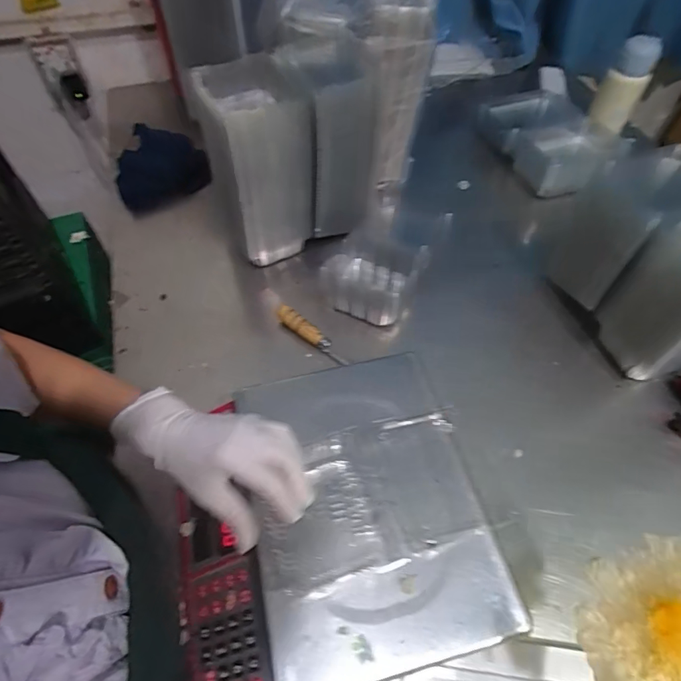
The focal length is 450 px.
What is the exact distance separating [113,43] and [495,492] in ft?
3.79

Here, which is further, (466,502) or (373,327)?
(373,327)

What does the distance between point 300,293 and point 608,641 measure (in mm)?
555

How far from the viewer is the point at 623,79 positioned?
84.2cm

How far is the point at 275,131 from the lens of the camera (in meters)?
0.58

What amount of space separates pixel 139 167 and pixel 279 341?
1.516 ft

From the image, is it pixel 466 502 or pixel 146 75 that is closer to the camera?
pixel 466 502

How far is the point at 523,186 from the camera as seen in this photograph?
865 mm

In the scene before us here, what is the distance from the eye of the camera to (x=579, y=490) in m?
0.56

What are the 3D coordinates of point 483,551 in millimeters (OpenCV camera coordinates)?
(132, 195, 414)

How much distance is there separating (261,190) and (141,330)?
273 millimetres

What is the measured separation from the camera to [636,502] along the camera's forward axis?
1.787ft

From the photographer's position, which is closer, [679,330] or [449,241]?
[679,330]

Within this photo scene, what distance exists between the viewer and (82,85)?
0.97 m

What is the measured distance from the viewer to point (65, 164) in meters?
1.17

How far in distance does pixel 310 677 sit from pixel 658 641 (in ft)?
0.83

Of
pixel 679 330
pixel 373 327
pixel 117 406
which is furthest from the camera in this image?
pixel 373 327

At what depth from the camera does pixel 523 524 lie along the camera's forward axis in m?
0.53

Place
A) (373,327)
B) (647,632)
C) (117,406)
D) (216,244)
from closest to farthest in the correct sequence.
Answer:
1. (647,632)
2. (117,406)
3. (373,327)
4. (216,244)

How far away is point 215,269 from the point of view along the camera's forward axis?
0.74m

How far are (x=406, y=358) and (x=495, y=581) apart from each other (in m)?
0.24

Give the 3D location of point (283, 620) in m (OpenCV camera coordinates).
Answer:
(-0.049, 0.240, 0.385)

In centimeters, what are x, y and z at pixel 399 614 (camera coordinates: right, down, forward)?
(5.1, 23.7, 38.9)
